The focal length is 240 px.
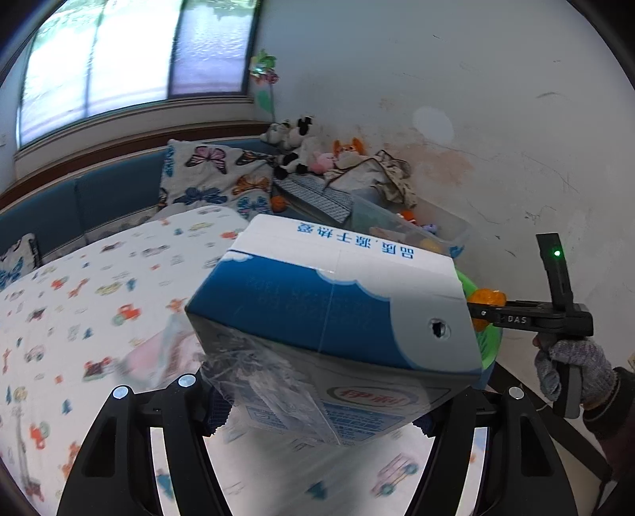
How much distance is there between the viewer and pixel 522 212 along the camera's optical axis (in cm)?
64.1

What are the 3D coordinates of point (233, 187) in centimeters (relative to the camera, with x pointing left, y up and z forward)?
(39.7, 40.0, 108.8)

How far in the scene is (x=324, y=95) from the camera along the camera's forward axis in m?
1.125

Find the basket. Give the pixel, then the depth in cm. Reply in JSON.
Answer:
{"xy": [490, 345], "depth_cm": 29.5}

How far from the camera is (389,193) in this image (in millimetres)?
998

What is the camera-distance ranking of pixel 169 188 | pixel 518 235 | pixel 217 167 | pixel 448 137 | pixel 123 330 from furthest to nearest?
pixel 217 167 → pixel 169 188 → pixel 448 137 → pixel 518 235 → pixel 123 330

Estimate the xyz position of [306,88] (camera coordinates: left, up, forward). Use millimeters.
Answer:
(57, 1112, 1191)

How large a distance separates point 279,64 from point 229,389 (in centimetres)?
193.6

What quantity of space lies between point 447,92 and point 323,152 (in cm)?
72.3

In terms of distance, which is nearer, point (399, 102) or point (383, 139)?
point (399, 102)

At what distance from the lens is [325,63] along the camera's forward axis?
1026mm

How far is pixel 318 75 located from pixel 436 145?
2.726 feet

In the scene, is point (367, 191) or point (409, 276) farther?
point (367, 191)

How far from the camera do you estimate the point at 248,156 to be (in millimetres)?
1140

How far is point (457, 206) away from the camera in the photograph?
0.852m

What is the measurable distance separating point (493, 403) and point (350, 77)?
4.556 feet

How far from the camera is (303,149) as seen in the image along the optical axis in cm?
119.0

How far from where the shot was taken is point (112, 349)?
0.677ft
